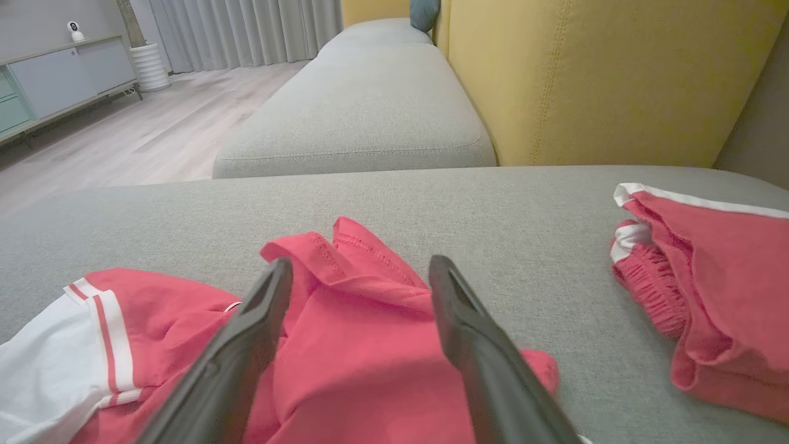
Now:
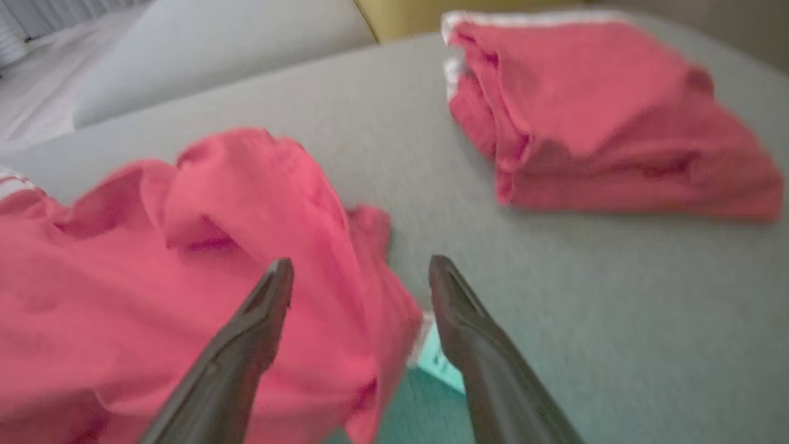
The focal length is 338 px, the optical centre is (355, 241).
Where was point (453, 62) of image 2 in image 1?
[628, 227]
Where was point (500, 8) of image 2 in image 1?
[631, 153]
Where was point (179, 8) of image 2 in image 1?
[321, 88]
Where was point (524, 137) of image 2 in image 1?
[724, 339]
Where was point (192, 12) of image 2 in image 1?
[333, 94]
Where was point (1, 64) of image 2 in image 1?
[145, 88]
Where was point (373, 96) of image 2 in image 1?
[522, 226]
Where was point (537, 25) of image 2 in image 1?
[712, 209]
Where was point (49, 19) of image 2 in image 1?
[192, 61]
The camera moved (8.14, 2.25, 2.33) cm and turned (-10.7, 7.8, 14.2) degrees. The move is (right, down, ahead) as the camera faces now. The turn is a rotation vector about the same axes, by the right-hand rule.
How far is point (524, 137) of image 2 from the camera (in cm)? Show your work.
In image 1: (724, 339)
Lens distortion: too large to triangulate
Depth ≈ 16.5 cm
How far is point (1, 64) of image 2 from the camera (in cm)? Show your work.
In image 1: (145, 88)
Lens distortion: too large to triangulate
Depth ≈ 240.2 cm
